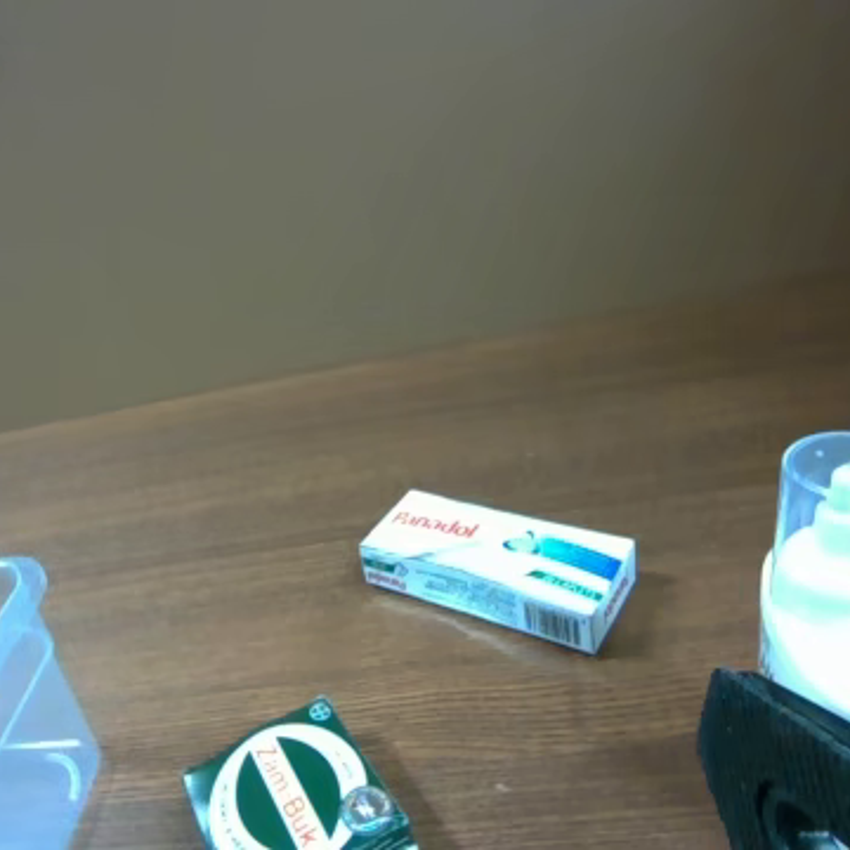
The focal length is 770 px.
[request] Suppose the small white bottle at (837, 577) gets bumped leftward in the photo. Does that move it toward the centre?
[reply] yes
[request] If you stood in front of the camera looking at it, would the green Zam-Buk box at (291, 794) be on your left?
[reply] no
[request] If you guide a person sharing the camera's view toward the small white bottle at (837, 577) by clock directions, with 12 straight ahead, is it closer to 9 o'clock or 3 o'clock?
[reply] 3 o'clock
